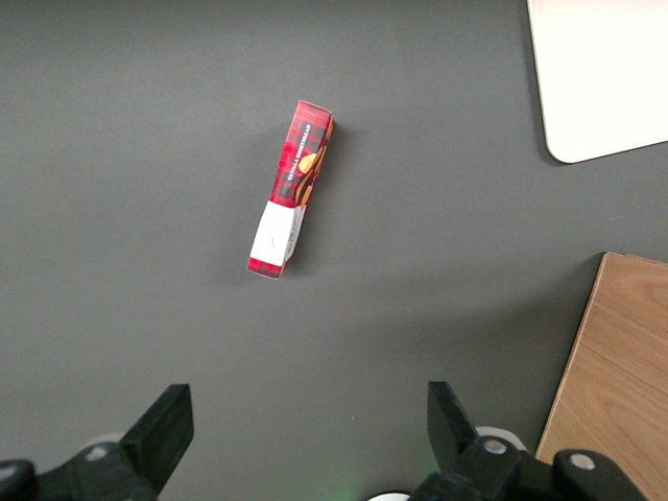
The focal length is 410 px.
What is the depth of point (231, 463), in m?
0.669
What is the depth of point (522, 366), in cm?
62.8
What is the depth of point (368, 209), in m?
0.585
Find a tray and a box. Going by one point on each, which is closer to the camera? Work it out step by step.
Tray: at (600, 73), depth: about 54.0 cm
Box: at (291, 188), depth: about 47.7 cm
Compare the depths: 47.7 < 54.0
Closer: box
